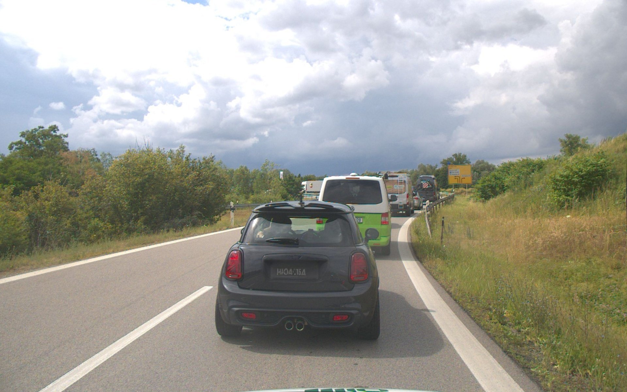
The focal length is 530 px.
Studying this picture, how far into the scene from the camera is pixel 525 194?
3254 centimetres

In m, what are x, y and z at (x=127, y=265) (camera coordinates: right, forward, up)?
(-4.05, 11.18, -1.46)

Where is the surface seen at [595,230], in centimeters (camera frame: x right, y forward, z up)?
(681, 1297, -89)

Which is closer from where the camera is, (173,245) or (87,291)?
(87,291)

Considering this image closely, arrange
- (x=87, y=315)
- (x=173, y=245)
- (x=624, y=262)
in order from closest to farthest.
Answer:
(x=87, y=315), (x=624, y=262), (x=173, y=245)

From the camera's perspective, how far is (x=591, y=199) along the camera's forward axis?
23.1 metres

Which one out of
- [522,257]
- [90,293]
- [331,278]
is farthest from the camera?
[522,257]

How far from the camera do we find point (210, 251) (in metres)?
13.8

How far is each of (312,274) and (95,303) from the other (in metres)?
3.73

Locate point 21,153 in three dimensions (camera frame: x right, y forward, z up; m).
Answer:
(-40.54, 71.98, 5.15)

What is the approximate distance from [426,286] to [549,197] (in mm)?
19196

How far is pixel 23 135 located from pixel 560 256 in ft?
243

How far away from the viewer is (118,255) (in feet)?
41.9

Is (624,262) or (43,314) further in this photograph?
(624,262)

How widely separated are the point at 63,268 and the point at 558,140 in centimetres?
7611

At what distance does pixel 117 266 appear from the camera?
11.0m

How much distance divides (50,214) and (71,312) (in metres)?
16.5

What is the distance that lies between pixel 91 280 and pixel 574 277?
9.00 m

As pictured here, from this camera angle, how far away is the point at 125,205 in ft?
91.4

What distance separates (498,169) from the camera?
2907 inches

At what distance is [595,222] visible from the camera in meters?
13.1

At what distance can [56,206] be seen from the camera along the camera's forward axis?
22646mm

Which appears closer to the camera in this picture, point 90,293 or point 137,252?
point 90,293
